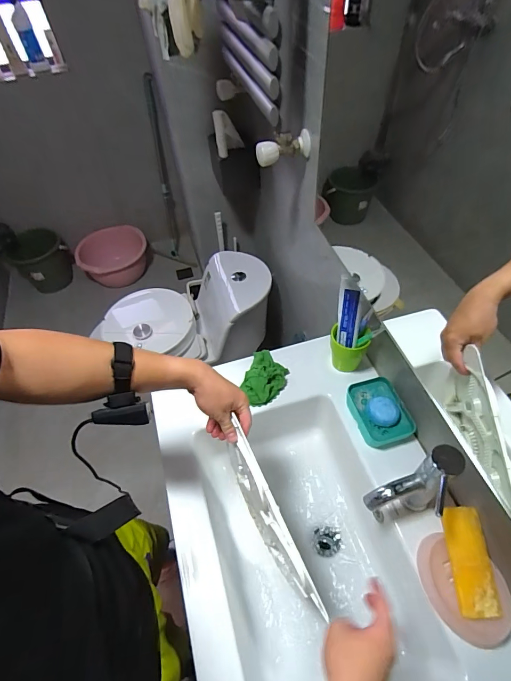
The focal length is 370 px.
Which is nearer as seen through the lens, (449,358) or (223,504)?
(449,358)

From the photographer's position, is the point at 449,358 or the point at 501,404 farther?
the point at 501,404

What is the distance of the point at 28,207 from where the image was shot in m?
1.91

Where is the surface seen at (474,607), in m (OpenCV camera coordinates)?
(0.309, 0.380, 0.477)

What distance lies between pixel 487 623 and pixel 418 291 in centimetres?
168.2

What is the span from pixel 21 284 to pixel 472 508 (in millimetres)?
2156

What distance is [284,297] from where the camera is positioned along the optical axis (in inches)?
60.99

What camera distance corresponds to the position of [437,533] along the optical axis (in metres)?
0.57

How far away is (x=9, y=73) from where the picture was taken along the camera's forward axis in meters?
1.64

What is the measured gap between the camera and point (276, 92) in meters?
0.78

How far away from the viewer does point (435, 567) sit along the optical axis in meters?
0.55

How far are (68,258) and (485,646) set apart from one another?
218.7 cm

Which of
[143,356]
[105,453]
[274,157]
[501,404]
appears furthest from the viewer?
[105,453]

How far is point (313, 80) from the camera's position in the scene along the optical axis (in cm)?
97.7

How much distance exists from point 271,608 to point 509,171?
1736 millimetres

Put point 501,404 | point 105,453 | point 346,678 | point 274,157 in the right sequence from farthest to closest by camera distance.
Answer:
point 105,453, point 274,157, point 501,404, point 346,678

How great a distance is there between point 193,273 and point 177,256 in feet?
0.43

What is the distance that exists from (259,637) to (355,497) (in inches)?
12.27

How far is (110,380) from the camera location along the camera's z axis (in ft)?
1.54

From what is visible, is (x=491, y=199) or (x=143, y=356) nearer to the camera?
(x=143, y=356)

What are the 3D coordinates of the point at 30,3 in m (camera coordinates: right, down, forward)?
(-0.806, -1.188, 1.498)

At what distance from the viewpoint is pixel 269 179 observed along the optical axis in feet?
4.26

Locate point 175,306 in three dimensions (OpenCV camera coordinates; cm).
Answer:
(-48.9, -18.5, 232.0)
